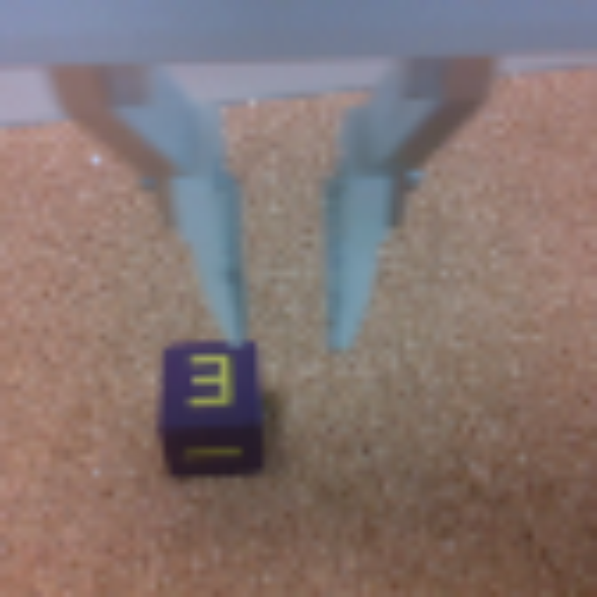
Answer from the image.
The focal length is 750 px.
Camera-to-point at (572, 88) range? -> 0.435 m
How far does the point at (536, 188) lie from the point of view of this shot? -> 0.380 m
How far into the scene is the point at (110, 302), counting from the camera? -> 0.329 m
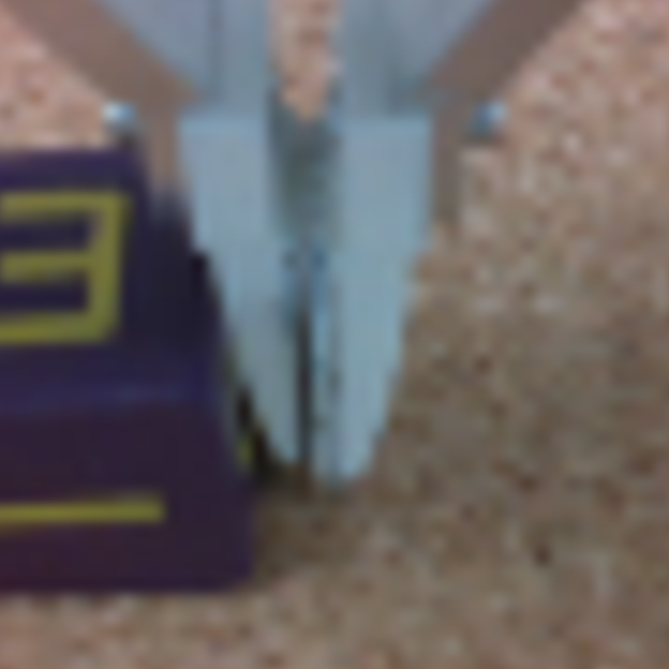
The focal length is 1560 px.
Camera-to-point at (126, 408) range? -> 0.158 m
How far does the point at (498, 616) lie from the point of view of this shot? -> 0.170 m
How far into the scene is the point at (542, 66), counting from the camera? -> 0.226 m
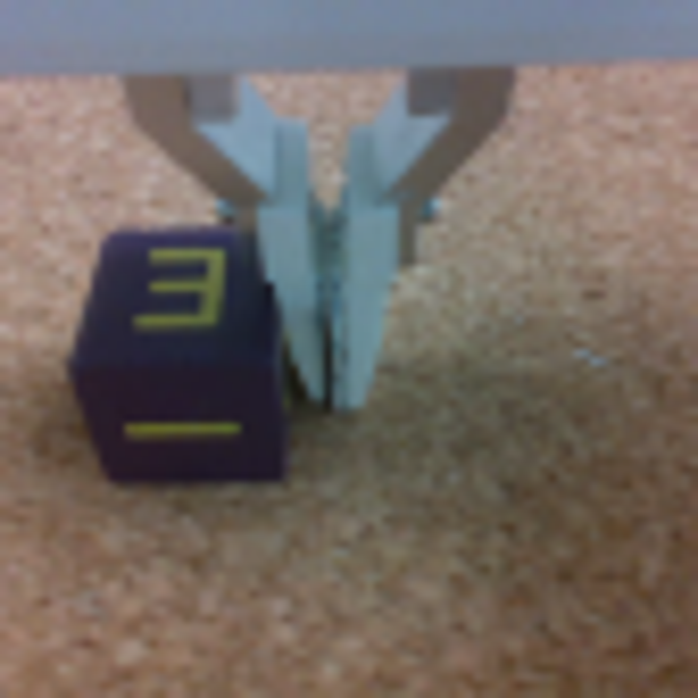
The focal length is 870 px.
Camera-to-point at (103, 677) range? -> 0.144 m
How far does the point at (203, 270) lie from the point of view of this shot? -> 0.167 m
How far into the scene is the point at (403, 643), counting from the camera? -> 0.149 m
